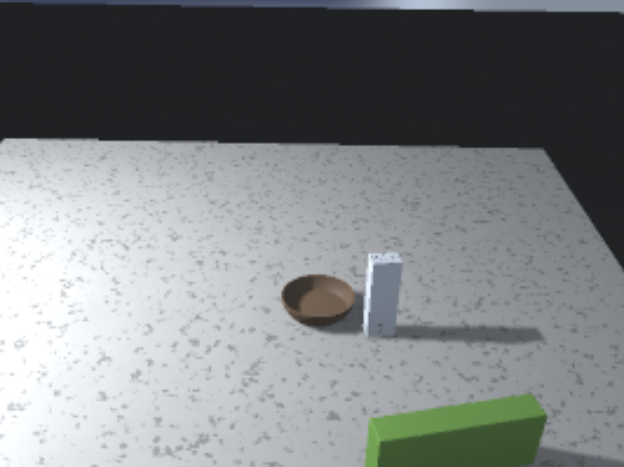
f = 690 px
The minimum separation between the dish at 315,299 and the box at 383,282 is 1.4cm.
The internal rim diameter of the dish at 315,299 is 7.2cm.
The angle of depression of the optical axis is 30 deg.
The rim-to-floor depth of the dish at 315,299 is 1.6cm.
